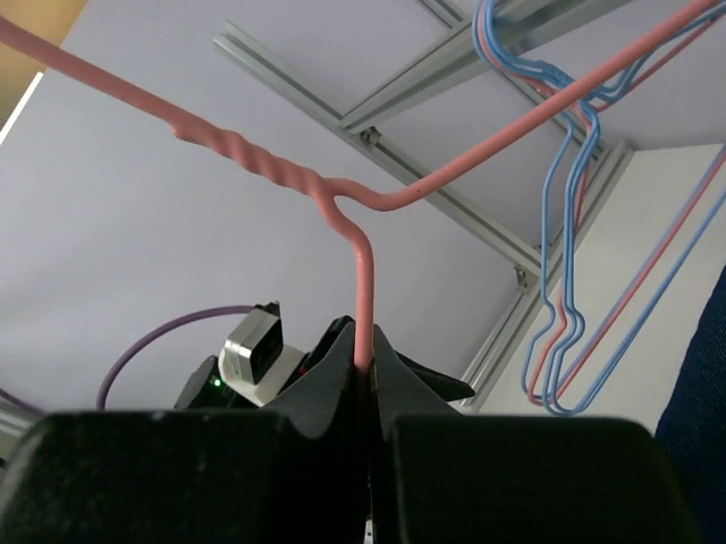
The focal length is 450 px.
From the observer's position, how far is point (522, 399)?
30.67 inches

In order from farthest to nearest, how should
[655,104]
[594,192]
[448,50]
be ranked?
[594,192]
[655,104]
[448,50]

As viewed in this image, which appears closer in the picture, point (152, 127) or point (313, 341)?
point (152, 127)

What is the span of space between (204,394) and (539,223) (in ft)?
2.610

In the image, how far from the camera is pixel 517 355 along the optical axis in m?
0.849

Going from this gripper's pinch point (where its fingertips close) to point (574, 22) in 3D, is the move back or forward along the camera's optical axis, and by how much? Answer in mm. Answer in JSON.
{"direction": "forward", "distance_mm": 80}

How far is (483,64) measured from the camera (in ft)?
1.006

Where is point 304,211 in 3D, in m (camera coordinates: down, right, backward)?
(-0.118, -0.118, -0.825)

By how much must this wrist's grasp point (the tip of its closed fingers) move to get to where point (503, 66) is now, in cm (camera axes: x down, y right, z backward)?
(-14.8, 8.6, -12.7)

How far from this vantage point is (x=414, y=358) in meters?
0.939

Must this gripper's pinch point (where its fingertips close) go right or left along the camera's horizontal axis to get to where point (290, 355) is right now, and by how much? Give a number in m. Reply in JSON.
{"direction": "left", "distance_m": 0.062}

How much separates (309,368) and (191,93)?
1.933ft

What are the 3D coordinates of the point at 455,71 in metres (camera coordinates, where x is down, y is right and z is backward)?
(-0.158, 0.068, -0.344)

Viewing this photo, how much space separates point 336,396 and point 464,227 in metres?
0.781

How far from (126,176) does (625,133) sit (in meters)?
0.904

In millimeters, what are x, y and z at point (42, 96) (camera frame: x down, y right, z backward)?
(-281, -512, -691)

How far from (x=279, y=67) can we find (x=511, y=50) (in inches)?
19.66

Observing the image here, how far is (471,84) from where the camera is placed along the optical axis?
0.854 meters

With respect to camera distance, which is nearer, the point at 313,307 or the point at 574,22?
the point at 574,22

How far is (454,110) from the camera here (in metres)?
0.855

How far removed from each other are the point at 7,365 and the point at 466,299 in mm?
855

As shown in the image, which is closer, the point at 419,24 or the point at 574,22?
the point at 574,22

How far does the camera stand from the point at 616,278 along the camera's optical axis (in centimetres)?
74.4

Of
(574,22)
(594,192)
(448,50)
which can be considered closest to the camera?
(574,22)

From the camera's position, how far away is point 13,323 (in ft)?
2.428

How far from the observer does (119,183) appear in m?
0.741

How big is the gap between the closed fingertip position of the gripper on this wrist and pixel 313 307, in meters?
0.724
